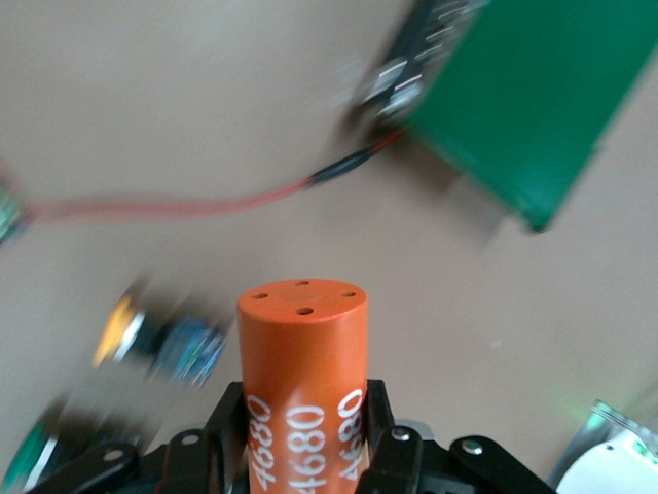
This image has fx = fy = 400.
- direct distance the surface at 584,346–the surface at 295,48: 454 millimeters
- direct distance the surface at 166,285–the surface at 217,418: 193 millimeters
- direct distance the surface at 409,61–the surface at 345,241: 145 millimeters
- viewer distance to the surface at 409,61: 255 millimeters
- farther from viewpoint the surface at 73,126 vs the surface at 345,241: the surface at 345,241
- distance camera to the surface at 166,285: 298 millimeters
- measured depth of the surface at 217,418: 129 millimeters
